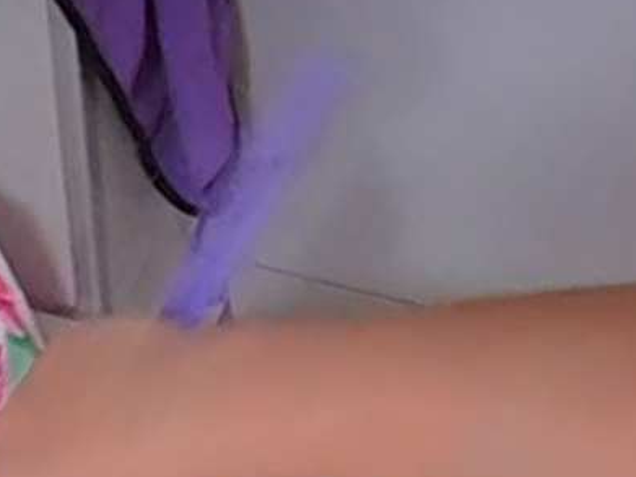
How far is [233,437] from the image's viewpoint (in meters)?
0.363

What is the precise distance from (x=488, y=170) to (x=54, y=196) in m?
0.394

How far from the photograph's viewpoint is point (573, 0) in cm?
87.0

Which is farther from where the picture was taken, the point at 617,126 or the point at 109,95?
the point at 617,126

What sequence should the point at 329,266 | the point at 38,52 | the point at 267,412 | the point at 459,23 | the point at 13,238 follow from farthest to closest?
the point at 329,266 → the point at 459,23 → the point at 13,238 → the point at 38,52 → the point at 267,412

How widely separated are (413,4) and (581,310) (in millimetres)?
591

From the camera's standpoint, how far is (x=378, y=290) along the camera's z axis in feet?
3.435

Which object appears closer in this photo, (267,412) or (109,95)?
(267,412)

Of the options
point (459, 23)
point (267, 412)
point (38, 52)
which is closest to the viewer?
point (267, 412)

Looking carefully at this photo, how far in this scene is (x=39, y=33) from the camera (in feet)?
2.354

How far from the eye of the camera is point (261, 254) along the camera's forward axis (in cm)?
102.5

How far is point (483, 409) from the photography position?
33.1 centimetres

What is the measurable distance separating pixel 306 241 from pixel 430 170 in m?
0.124

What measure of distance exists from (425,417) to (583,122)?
66.9 cm

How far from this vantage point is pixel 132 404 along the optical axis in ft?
1.230

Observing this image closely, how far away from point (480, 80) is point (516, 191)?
0.395 feet

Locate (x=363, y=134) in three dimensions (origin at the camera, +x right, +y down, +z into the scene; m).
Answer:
(0.038, -0.086, 0.977)

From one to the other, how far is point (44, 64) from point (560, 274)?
0.523 metres

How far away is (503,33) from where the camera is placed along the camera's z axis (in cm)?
90.3

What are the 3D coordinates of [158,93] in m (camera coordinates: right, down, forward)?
(-0.107, -0.097, 0.782)

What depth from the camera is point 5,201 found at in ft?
2.593

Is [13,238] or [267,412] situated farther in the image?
[13,238]

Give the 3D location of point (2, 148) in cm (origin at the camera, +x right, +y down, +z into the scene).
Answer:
(-20.9, -5.9, 76.8)
